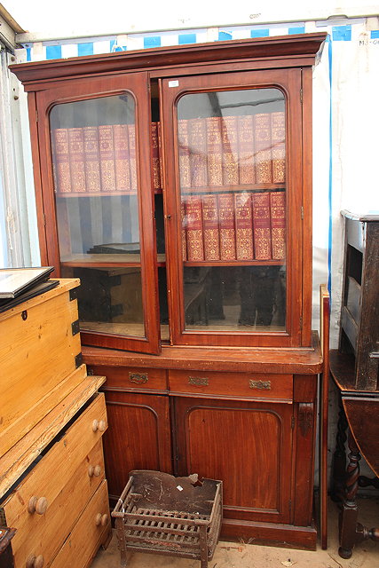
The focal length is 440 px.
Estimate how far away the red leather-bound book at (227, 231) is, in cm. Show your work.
Edge pixels: (225, 194), (228, 261)
Real span ~ 28.8 cm
Apparent span = sqrt((228 - 225)**2 + (261 - 194)**2) = 67 px
Depth = focal length * real span / apparent span = 440 * 28.8 / 67 = 189.1 cm
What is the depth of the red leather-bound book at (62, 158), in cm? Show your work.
Edge pixels: (59, 128), (63, 195)
Real span ~ 29.3 cm
Apparent span = sqrt((63 - 59)**2 + (195 - 128)**2) = 67 px
Depth = focal length * real span / apparent span = 440 * 29.3 / 67 = 192.4 cm
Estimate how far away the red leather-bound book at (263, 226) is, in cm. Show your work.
Edge pixels: (261, 192), (263, 260)
Real span ~ 28.3 cm
Apparent span = sqrt((263 - 261)**2 + (260 - 192)**2) = 68 px
Depth = focal length * real span / apparent span = 440 * 28.3 / 68 = 183.1 cm
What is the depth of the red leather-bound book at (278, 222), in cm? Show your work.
Edge pixels: (277, 192), (277, 260)
Real span ~ 28.3 cm
Apparent span = 260 - 192 = 68 px
Depth = focal length * real span / apparent span = 440 * 28.3 / 68 = 183.1 cm
